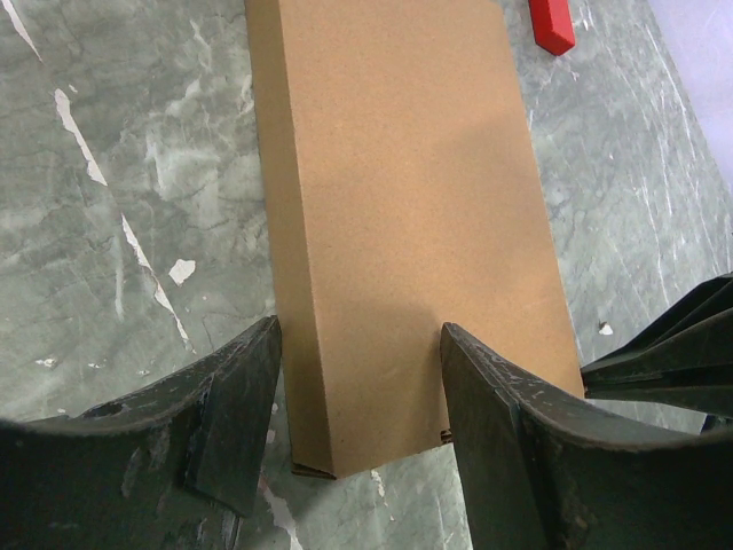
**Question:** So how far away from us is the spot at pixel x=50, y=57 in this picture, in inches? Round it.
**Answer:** 5

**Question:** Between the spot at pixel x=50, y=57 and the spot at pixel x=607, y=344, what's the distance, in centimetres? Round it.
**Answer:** 31

